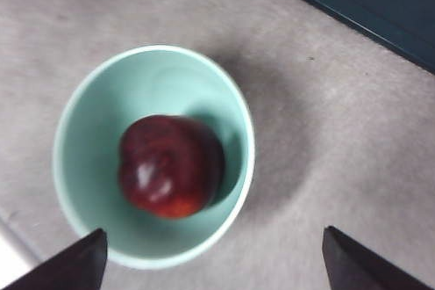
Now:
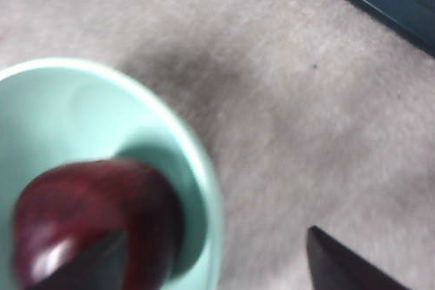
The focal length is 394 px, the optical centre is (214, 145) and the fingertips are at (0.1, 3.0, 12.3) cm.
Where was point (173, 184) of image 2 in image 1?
[218, 138]
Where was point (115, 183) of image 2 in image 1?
[186, 125]
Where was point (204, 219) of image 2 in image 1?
[240, 160]
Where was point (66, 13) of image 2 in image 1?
[142, 32]
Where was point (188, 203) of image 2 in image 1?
[228, 151]
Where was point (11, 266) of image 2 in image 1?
[120, 172]
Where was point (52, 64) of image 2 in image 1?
[152, 49]
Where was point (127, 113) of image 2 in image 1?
[191, 88]
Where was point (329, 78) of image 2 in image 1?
[321, 65]
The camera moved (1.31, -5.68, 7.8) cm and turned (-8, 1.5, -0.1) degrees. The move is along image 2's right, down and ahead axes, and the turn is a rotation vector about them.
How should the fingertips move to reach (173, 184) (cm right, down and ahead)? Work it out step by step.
Same point in image 1: (218, 138)
Lens distortion: small
Without the rotation = (218, 138) rotated by (8, -1.5, 0.1) degrees = (208, 82)
Disparity in y = 82 - 184 = -102 px
Pixels from centre = 82 - 145 = -63 px
Depth = (focal length × move down - pixels from centre × move ahead) / disparity = (394 × (-5.68) - (-63) × 7.8) / (-102) = (-2237.92 - (-491.4)) / (-102) = -1746.52 / (-102) = 17.1 cm
Right of the camera = (x - centre x) × depth / focal length = (173 - 214) × 17.1 / 394 = -1.8 cm
Down from the camera = (y - centre y) × depth / focal length = (184 - 145) × 17.1 / 394 = 1.7 cm
Offset = (right, down, depth) - fingertips = (-1.8, 1.7, 17.1) - (0.1, 3.0, 12.3) = (-1.9, -1.3, 4.8) cm
Between the fingers? no
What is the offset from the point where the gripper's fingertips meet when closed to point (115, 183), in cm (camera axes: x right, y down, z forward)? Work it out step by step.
Same point in image 1: (186, 125)
Lens distortion: small
Without the rotation = (186, 125) rotated by (8, -1.5, 0.1) degrees = (175, 69)
Disparity in y = 69 - 183 = -114 px
Pixels from centre = 69 - 145 = -76 px
Depth = (focal length × move down - pixels from centre × move ahead) / disparity = (394 × (-5.68) - (-76) × 7.8) / (-114) = (-2237.92 - (-592.8)) / (-114) = -1645.12 / (-114) = 14.4 cm
Right of the camera = (x - centre x) × depth / focal length = (115 - 214) × 14.4 / 394 = -3.6 cm
Down from the camera = (y - centre y) × depth / focal length = (183 - 145) × 14.4 / 394 = 1.4 cm
Offset = (right, down, depth) - fingertips = (-3.6, 1.4, 14.4) - (0.1, 3.0, 12.3) = (-3.7, -1.6, 2.1) cm
Between the fingers? no
